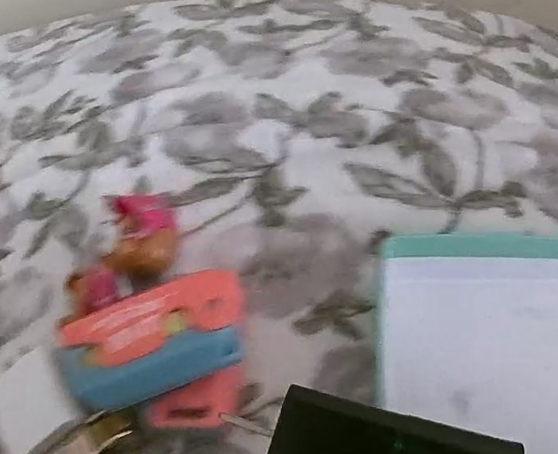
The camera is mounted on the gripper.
Estimate the camera's range to point (220, 229). [centimetres] Leave out the unit.
Answer:
25.3
Estimate the camera's range to point (271, 54). [centimetres] Leave out the unit.
Answer:
35.2
Estimate the camera's range to point (472, 99). [centimetres] Leave out the unit.
Answer:
30.2
Estimate the camera's range to point (105, 95). [centimetres] Leave out the unit.
Answer:
35.1
